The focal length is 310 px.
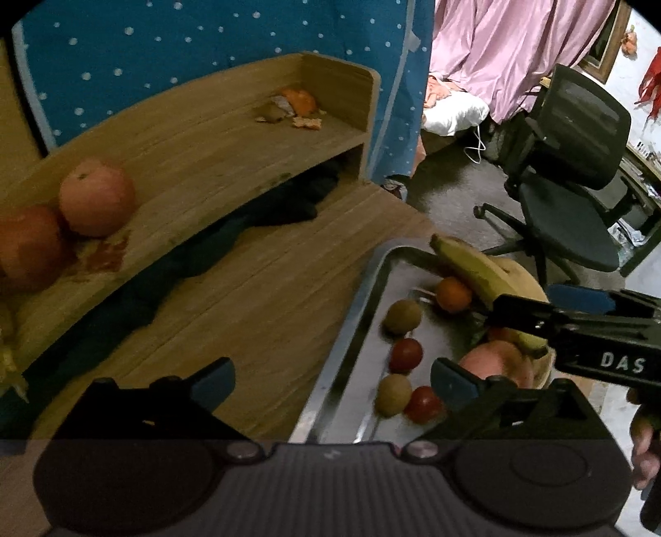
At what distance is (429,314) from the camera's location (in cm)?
26.3

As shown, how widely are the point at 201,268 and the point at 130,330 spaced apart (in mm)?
88

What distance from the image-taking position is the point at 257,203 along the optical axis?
27.4 centimetres

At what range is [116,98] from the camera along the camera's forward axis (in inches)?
7.12

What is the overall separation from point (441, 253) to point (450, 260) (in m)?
0.010

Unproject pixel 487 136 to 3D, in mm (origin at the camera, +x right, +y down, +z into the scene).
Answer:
(1008, -974, 1627)

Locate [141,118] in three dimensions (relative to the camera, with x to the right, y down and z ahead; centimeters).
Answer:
(-17.2, -15.3, 20.7)

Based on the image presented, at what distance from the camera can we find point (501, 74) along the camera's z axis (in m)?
1.352

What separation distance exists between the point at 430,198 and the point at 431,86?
0.701m

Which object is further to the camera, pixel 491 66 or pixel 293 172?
pixel 491 66

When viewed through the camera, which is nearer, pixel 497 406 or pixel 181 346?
pixel 497 406

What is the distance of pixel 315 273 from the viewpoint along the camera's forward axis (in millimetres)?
278

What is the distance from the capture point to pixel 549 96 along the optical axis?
0.775 m

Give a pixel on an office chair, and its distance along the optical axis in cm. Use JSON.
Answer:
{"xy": [570, 186], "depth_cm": 102.5}

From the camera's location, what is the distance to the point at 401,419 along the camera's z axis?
213 millimetres

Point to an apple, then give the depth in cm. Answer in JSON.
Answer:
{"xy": [496, 364], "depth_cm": 18.6}

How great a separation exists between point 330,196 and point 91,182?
0.247 metres

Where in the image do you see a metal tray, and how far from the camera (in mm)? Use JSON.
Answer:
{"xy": [364, 289], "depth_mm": 256}

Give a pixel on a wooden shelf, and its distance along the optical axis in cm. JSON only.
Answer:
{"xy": [207, 136], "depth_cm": 27.0}

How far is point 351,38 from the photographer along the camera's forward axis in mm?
281

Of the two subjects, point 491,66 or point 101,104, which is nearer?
point 101,104
